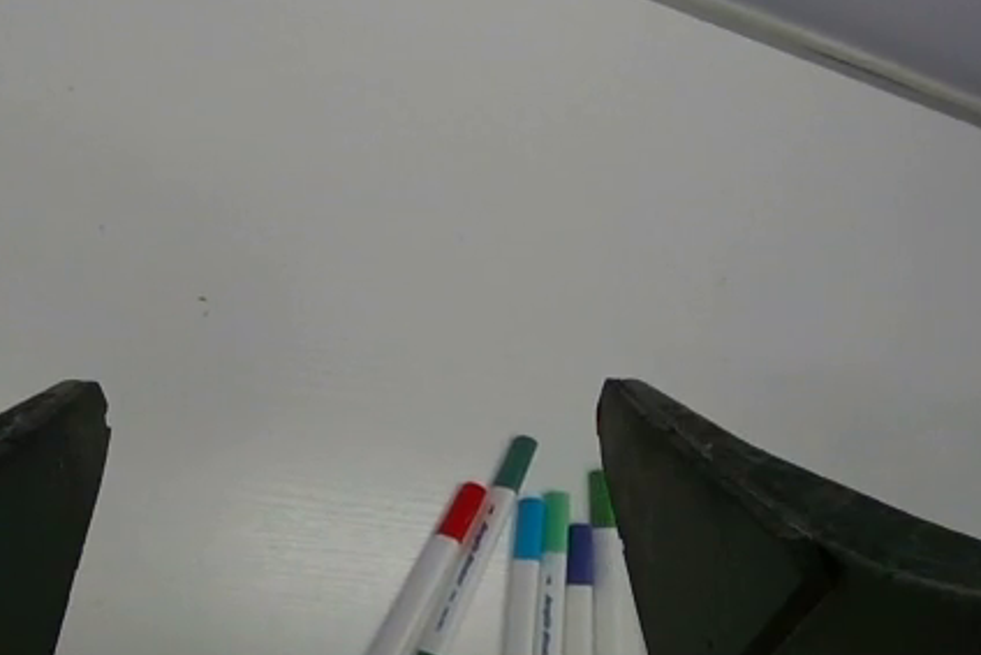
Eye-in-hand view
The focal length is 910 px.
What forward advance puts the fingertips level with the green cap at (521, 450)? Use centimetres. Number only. 14.3
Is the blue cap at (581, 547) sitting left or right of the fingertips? right
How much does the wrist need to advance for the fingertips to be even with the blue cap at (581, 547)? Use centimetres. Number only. 10.4
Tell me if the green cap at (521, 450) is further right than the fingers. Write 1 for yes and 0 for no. 1
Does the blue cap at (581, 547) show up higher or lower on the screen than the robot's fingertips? lower
